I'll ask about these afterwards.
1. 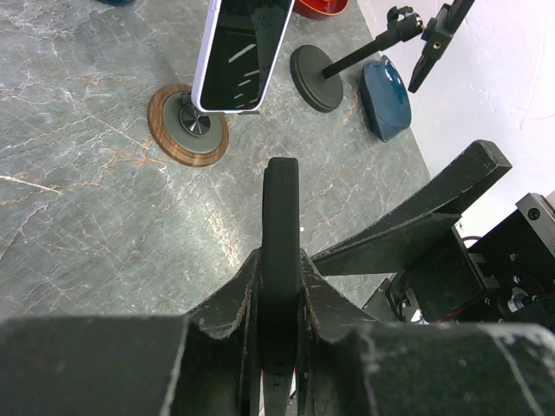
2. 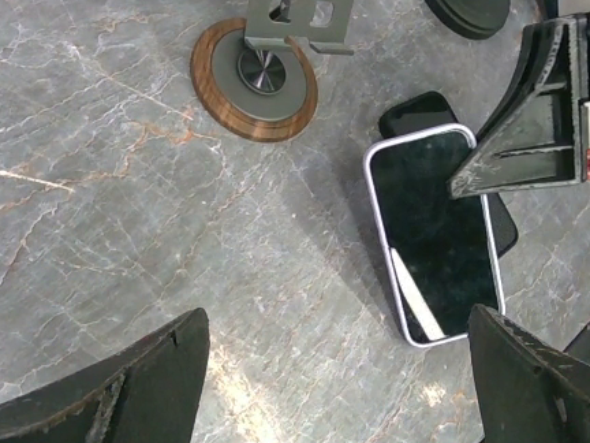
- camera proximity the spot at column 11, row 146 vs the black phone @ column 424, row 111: the spot at column 11, row 146
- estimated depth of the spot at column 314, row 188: 38.8 cm
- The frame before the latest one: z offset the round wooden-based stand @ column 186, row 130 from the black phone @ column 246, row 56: 6.2 cm
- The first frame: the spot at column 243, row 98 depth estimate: 31.7 cm
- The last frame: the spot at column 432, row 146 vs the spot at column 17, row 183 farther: the spot at column 432, row 146
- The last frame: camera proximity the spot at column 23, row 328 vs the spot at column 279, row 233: the spot at column 23, row 328
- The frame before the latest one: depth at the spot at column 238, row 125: 41.8 cm
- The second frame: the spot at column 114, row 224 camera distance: 32.2 cm
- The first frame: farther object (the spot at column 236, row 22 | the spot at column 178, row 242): the spot at column 178, row 242
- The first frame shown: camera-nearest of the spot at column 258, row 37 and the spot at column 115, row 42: the spot at column 258, row 37
